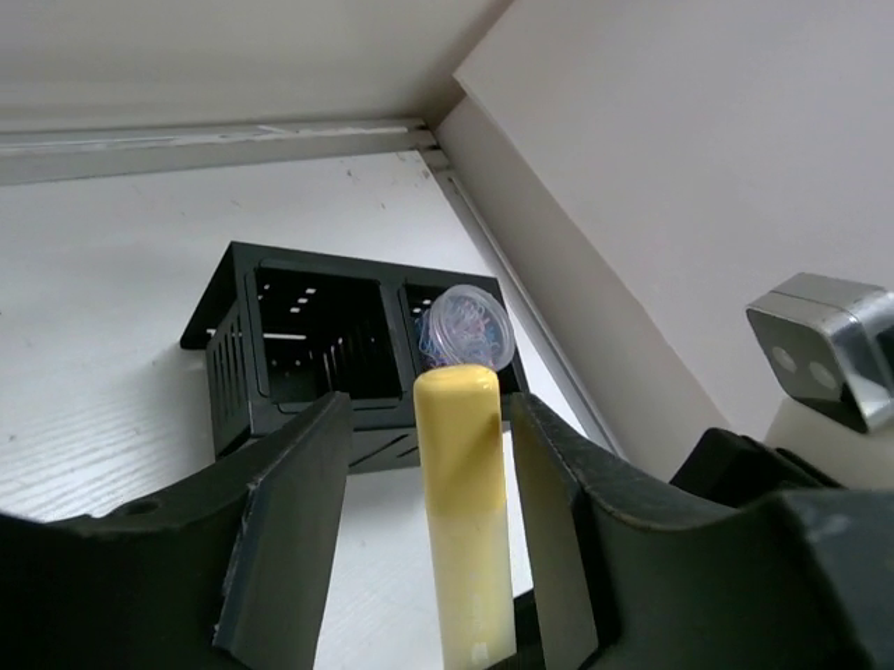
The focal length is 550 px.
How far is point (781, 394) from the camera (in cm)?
51.2
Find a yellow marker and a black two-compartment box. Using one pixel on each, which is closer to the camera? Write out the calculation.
Yellow marker: pixel (457, 398), depth ≈ 14.7 cm
Black two-compartment box: pixel (294, 327), depth ≈ 36.3 cm
Comparison: 14.7 < 36.3
Answer: yellow marker
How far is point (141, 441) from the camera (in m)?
0.34
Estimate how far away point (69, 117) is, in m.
0.40
